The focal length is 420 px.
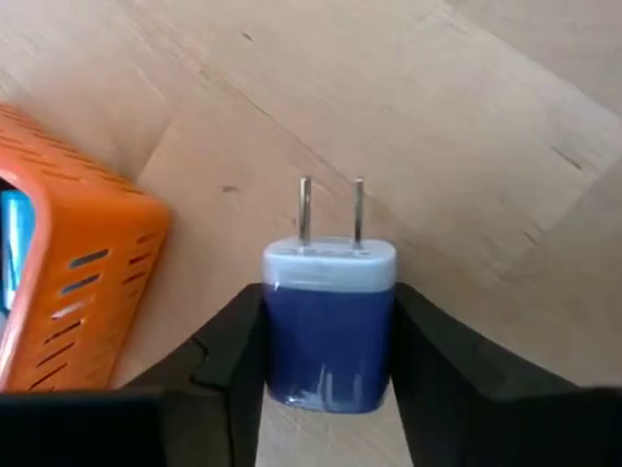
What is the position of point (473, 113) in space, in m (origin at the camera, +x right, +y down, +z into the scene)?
(0.037, -0.027, 0.097)

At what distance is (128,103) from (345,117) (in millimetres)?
68

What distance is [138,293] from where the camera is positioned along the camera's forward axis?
0.126 metres

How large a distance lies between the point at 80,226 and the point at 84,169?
0.035 meters

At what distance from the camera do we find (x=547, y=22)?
91mm

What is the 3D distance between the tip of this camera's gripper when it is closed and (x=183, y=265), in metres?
0.046

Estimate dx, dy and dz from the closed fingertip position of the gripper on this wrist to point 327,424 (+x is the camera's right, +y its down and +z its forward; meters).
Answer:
(0.000, 0.034, 0.006)

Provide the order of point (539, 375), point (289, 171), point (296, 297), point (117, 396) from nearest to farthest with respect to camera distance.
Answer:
1. point (117, 396)
2. point (539, 375)
3. point (296, 297)
4. point (289, 171)

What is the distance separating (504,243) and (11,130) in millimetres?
125

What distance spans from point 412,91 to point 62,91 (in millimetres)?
110

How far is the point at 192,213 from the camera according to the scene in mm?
122

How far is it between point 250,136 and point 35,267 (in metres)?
0.061

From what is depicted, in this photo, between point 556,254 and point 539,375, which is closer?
point 539,375

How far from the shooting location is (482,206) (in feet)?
0.323

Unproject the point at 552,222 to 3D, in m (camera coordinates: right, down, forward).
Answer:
(0.053, -0.002, 0.094)

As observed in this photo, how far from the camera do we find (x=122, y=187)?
11.4 centimetres

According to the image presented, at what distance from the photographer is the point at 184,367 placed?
0.063 metres

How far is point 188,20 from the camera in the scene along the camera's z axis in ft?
0.381

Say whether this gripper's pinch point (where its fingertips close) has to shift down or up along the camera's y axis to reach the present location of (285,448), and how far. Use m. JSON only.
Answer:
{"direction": "down", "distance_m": 0.044}

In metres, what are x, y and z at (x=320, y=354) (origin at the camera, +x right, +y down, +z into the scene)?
(0.002, 0.025, 0.088)

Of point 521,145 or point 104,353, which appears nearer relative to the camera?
point 521,145

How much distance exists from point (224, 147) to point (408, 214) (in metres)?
0.053

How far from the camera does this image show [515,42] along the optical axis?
9.3 centimetres

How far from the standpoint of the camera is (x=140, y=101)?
12.4 cm

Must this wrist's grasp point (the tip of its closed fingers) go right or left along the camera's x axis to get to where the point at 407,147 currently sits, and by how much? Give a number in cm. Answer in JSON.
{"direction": "right", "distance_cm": 1.8}

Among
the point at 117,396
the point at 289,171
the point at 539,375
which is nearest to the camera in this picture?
the point at 117,396

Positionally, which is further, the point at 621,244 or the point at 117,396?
the point at 621,244
